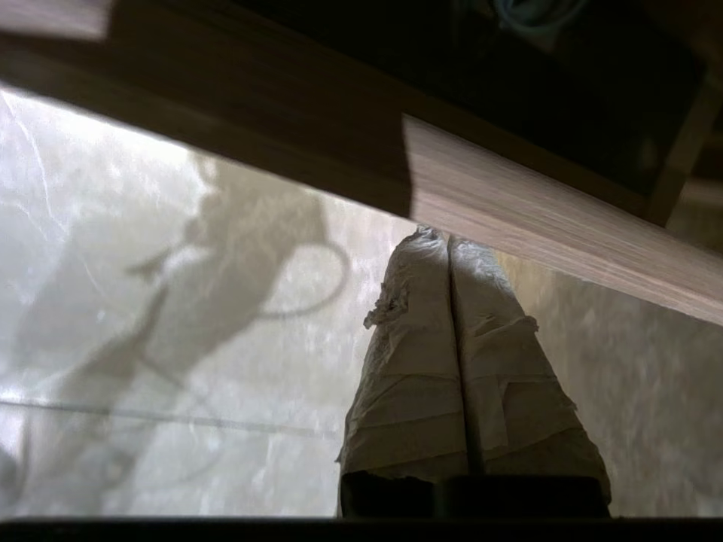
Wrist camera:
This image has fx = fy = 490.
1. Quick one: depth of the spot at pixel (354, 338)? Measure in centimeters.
approximately 64.4 centimeters
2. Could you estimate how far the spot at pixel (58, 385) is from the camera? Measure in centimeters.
approximately 54.3 centimeters
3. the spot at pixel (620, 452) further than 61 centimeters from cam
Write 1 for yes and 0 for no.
0
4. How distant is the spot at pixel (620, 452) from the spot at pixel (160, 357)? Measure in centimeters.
approximately 47.8 centimeters
